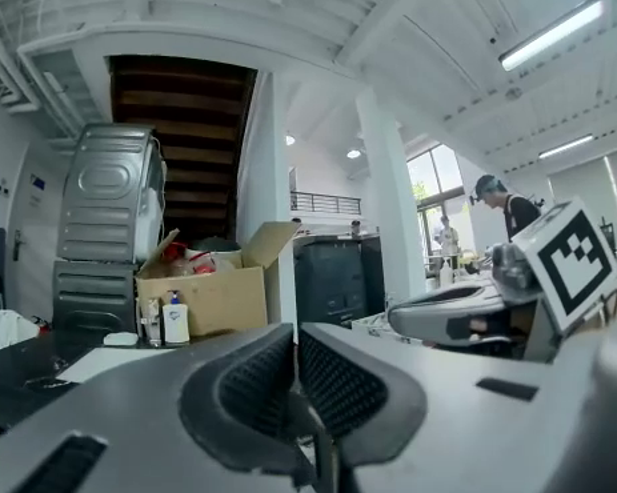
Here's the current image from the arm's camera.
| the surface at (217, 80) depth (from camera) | 1.257 m |
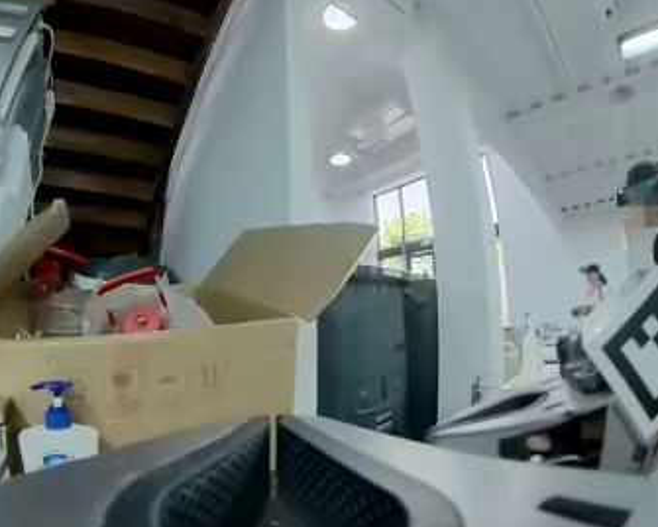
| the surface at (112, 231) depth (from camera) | 1.810 m |
